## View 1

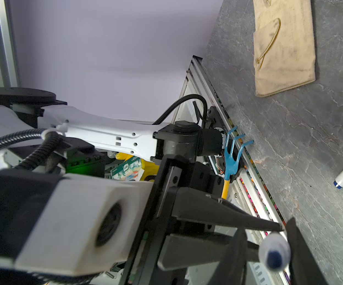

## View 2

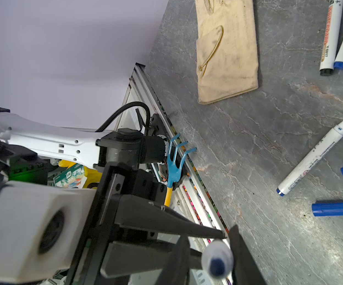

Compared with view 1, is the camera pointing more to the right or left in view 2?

Right.

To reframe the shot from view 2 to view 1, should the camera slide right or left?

Left.

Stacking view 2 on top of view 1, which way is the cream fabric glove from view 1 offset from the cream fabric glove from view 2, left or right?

Right.

